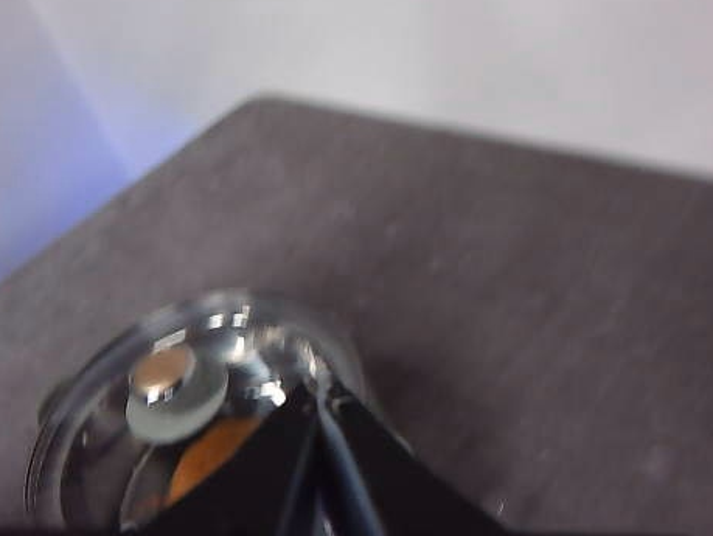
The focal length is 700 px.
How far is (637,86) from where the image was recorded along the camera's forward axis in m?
0.716

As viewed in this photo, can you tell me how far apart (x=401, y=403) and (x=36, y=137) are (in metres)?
1.224

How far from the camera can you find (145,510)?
533 millimetres

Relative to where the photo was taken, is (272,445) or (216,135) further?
(216,135)

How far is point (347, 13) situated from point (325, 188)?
0.230 metres

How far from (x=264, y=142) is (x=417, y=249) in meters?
0.358

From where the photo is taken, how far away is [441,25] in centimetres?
81.7

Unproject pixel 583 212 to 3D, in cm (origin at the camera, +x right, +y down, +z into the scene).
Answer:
(23.2, -5.8, 73.3)

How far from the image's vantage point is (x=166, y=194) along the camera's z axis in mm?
960

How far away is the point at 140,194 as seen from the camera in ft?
3.203

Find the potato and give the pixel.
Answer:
(207, 457)

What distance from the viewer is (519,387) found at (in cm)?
59.7

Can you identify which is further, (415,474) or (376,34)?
(376,34)

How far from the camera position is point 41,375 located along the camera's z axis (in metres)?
0.747

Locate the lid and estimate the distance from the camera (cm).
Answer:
(185, 403), 43.1 cm

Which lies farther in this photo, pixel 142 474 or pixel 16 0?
pixel 16 0

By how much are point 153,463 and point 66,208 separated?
1211 millimetres

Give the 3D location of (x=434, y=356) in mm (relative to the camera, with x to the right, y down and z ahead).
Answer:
(70, 81, 642)

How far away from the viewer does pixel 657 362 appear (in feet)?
1.913
